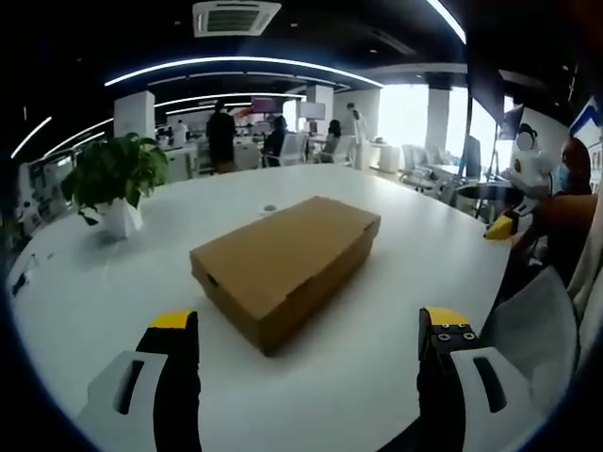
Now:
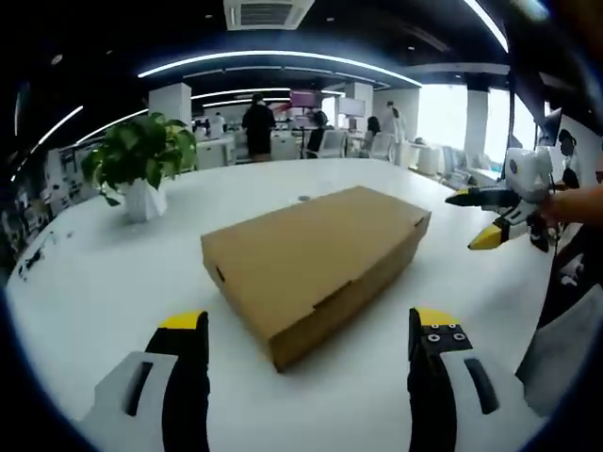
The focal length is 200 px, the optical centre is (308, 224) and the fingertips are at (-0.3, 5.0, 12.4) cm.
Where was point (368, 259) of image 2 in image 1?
[325, 258]
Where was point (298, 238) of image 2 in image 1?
[269, 248]
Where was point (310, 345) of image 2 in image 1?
[289, 329]
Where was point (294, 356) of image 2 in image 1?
[277, 340]
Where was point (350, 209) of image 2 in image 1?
[309, 220]
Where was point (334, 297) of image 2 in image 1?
[302, 288]
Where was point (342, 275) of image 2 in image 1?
[306, 271]
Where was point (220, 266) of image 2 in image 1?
[212, 274]
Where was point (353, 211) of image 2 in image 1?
[312, 222]
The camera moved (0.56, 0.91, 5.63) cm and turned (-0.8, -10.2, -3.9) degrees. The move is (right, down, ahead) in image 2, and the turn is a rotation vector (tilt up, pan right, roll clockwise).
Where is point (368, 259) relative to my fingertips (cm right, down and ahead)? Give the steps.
Same point in image 1: (325, 258)
Lens distortion: small
Without the rotation = (325, 258) rotated by (0.8, 10.2, 3.9) degrees = (359, 258)
Shift in x = 359 − 368 = -9 px, too small to triangulate
Depth by eye ≈ 18.1 cm
Right of the camera ≈ 5.7 cm
Down from the camera ≈ 3.3 cm
From the fingertips = (right, down, depth) − fingertips = (5.7, 3.3, 18.1) − (-0.3, 5.0, 12.4) = (6.0, -1.7, 5.7) cm
Would closing now pinch that exact spot? no
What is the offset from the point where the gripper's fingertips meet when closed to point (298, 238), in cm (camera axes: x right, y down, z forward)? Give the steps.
Same point in image 1: (269, 248)
Lens distortion: small
Without the rotation = (269, 248) rotated by (0.8, 10.2, 3.9) degrees = (304, 243)
Shift in x = 304 − 298 = 6 px, too small to triangulate
Depth by eye ≈ 21.0 cm
Right of the camera = (x − centre x) × depth ÷ focal length = (298 − 308) × 21.0 ÷ 200 = -1.1 cm
Down from the camera = (y − centre y) × depth ÷ focal length = (238 − 224) × 21.0 ÷ 200 = 1.5 cm
From the fingertips = (right, down, depth) − fingertips = (-1.1, 1.5, 21.0) − (-0.3, 5.0, 12.4) = (-0.8, -3.5, 8.6) cm
Would closing now pinch that exact spot? no
